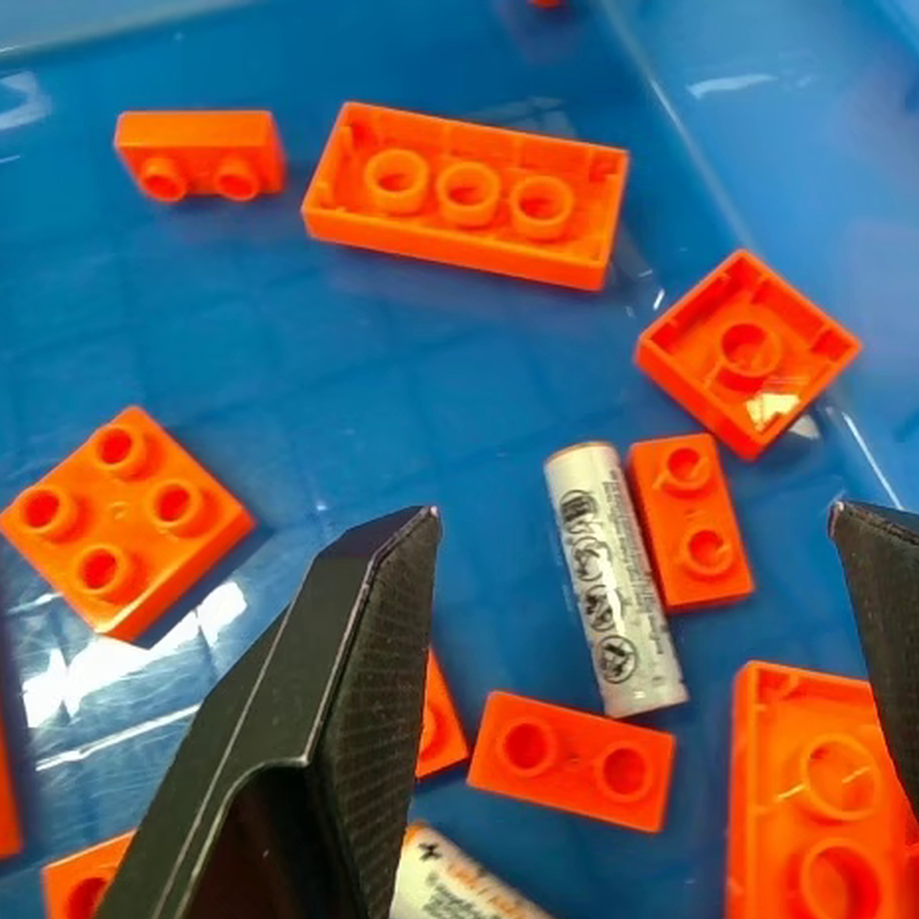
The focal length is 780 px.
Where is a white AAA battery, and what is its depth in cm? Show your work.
Pixel: (619, 607)
Edges: (578, 444), (648, 710)
Size in pixels = √((648 − 578)² + (710 − 444)²) = 275 px
Real size ≈ 4.9 cm
Distance = focal length × real size ÷ size in pixels = 780 × 4.9 ÷ 275 = 13.9 cm
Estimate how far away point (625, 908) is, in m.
0.12
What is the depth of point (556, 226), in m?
0.16
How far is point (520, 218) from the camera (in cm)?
16.2
